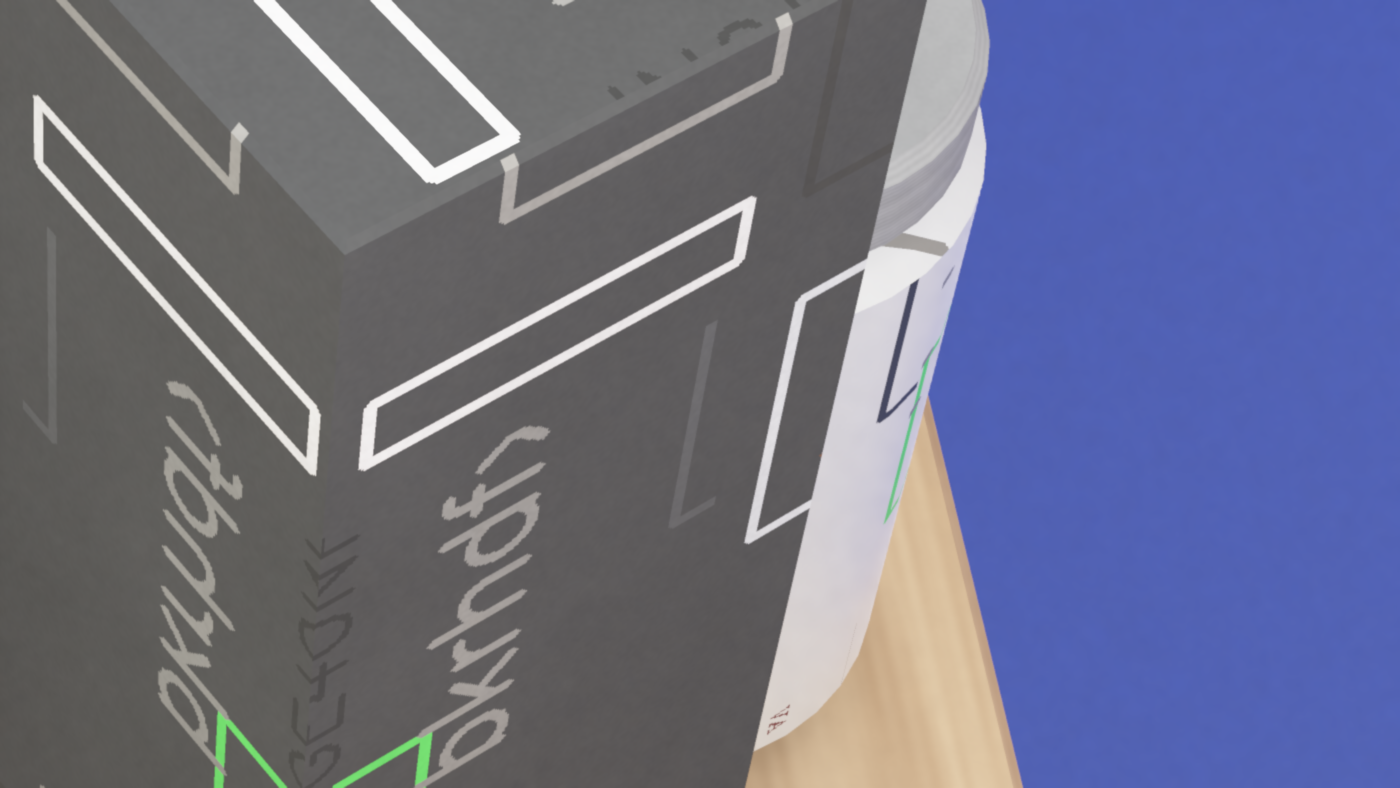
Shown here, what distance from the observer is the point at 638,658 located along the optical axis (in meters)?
0.445

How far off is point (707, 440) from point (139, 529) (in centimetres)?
5.8

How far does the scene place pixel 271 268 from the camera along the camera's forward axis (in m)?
0.362

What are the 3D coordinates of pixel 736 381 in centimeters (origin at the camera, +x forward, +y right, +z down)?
(41.4, 0.4, -0.1)

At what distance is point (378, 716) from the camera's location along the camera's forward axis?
16.25 inches

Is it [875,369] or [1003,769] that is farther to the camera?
[1003,769]

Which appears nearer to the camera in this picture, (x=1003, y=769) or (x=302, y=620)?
(x=302, y=620)

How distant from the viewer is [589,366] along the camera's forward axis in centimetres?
39.1

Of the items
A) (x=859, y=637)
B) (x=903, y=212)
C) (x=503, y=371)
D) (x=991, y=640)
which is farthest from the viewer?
(x=991, y=640)

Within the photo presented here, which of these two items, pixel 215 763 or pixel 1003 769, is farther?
pixel 1003 769

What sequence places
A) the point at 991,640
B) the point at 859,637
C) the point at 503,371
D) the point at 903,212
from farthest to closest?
the point at 991,640, the point at 859,637, the point at 903,212, the point at 503,371

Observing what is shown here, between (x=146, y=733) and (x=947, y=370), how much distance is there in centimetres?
100.4

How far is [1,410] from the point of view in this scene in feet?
1.421

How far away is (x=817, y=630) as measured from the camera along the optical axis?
542 millimetres

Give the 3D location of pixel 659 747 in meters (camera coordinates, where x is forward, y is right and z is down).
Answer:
(0.465, -0.005, 0.040)

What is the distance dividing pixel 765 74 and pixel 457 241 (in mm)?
35

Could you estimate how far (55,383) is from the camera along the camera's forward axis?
417mm

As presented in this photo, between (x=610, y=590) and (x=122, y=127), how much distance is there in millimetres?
82

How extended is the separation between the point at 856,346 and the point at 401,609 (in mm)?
106

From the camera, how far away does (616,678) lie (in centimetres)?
44.4

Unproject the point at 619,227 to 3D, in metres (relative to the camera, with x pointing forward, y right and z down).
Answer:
(0.377, -0.007, -0.015)

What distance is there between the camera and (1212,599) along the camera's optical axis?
54.55 inches

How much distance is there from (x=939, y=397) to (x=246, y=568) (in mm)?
1036
